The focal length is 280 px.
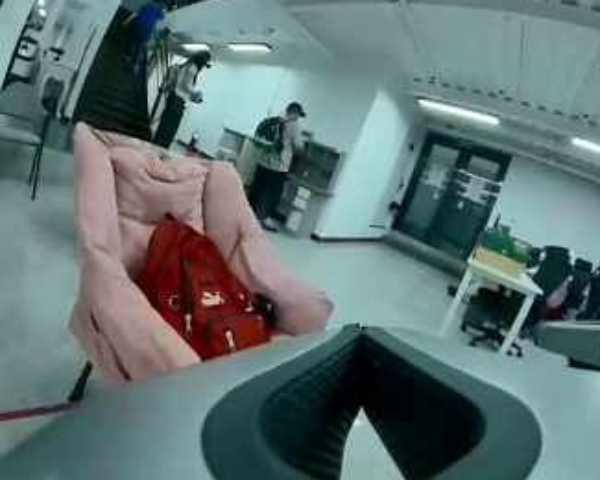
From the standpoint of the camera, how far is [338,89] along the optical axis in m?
3.758

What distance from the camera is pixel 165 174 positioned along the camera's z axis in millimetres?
882

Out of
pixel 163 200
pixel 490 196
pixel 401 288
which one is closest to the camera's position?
pixel 163 200

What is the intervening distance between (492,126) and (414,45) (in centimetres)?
222.5

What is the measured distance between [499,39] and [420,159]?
320.6 centimetres

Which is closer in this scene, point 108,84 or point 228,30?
point 108,84

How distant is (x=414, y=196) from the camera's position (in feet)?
16.794

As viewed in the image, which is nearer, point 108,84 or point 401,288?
point 401,288

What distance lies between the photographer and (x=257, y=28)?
13.556 feet

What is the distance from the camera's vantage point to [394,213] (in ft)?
17.473

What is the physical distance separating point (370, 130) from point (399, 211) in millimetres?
2153

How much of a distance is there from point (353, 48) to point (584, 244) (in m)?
5.301

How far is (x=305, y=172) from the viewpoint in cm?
396.5

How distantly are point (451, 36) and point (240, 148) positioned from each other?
11.609 feet

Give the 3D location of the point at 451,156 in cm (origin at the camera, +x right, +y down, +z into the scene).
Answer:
(289.9, -158.7, 467.7)

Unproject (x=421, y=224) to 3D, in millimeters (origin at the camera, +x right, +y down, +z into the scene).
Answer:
(2342, -265, 5048)

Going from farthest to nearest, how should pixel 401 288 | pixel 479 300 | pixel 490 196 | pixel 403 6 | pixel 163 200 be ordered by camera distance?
pixel 490 196 → pixel 401 288 → pixel 479 300 → pixel 403 6 → pixel 163 200

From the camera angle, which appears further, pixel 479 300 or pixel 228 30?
pixel 228 30

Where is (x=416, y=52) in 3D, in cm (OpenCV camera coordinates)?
(145.7, -244.6, 291.0)

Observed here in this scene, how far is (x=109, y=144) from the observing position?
0.732m

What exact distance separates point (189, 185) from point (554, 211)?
221.41 inches

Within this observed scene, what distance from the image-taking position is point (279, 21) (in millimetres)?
3601

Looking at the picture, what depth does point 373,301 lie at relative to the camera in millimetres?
2748
